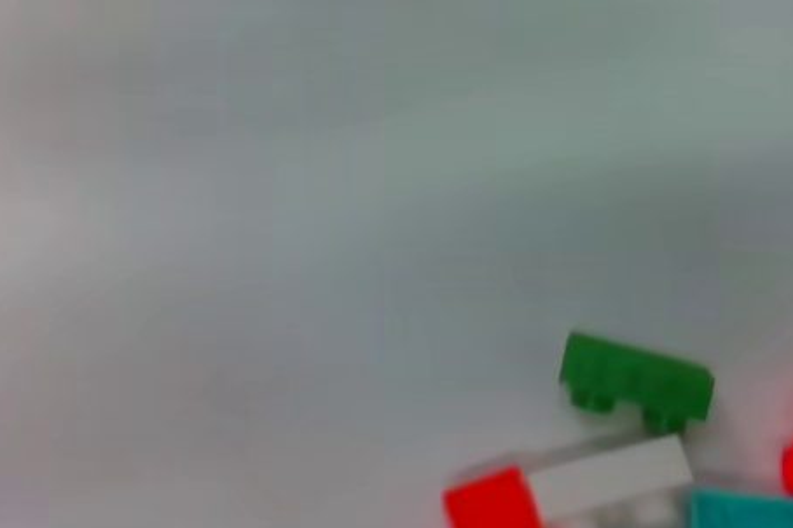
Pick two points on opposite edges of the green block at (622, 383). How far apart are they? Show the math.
Actual span ≈ 3.2 cm
Opposite edges: (561, 366), (710, 409)
Apparent span = √((710 − 561)² + (409 − 366)²) = 155 px
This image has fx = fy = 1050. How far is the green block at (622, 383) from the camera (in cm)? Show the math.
Depth = focal length × actual span ÷ apparent span = 1050 × 3.2 ÷ 155 = 21.7 cm
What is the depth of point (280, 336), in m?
0.240
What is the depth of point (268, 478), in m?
0.219
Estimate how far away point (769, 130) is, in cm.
28.5
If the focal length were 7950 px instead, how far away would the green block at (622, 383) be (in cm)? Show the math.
Depth = focal length × actual span ÷ apparent span = 7950 × 3.2 ÷ 155 = 164.1 cm
